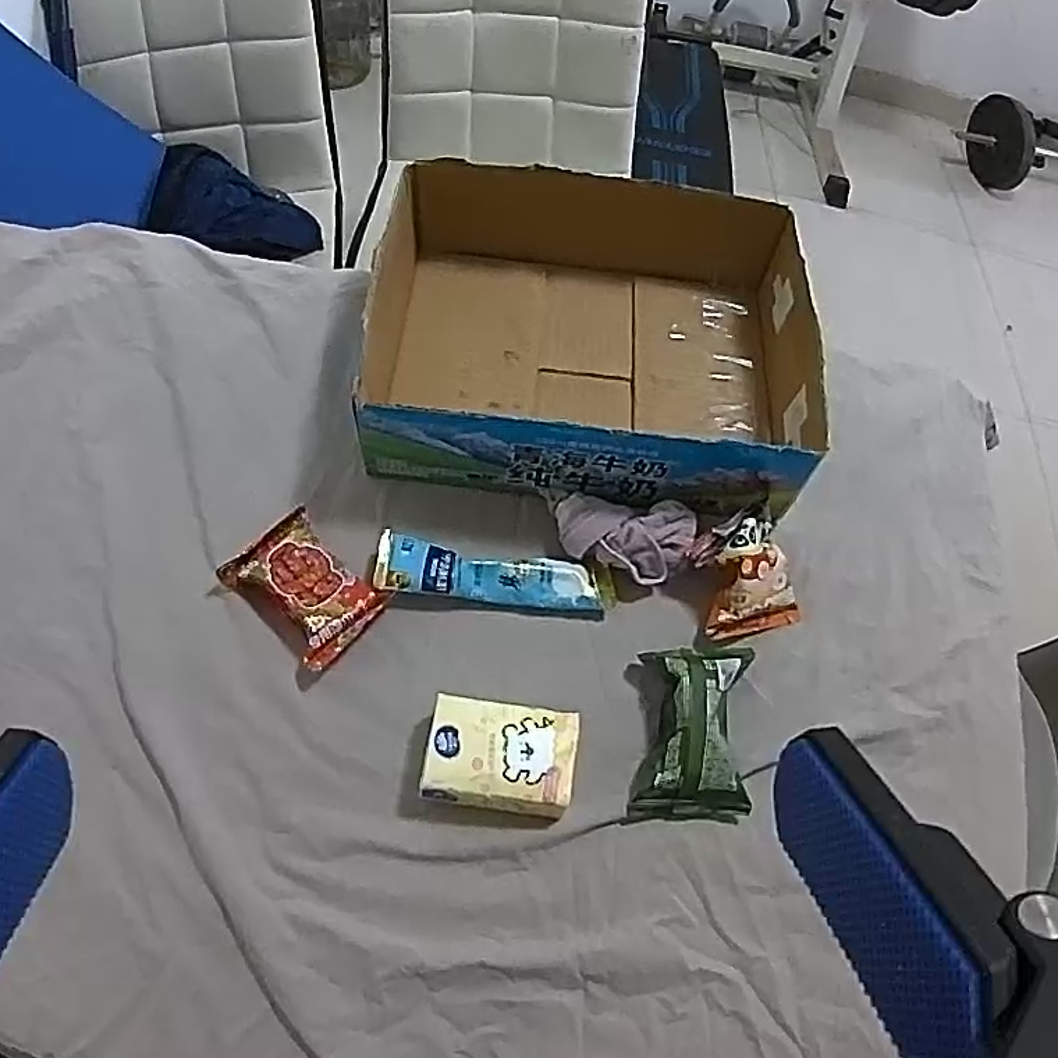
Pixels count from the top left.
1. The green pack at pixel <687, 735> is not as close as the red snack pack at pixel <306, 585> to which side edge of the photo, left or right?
Left
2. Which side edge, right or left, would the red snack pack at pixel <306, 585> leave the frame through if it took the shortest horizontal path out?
Left
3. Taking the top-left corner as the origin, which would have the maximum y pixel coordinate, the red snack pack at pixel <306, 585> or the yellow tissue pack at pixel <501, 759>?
The yellow tissue pack
